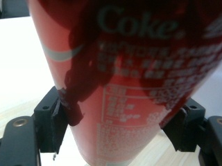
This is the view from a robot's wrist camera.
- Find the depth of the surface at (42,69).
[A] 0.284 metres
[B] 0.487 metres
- [A] 0.284 metres
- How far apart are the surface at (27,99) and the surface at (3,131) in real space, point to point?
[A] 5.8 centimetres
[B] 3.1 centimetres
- [A] 5.8 centimetres
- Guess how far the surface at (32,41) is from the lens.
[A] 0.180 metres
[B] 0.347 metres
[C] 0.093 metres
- [B] 0.347 metres
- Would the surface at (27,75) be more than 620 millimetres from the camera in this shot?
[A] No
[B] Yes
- [A] No
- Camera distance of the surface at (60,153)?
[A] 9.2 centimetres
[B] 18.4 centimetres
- [B] 18.4 centimetres
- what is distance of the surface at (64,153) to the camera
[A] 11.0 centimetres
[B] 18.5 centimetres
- [B] 18.5 centimetres
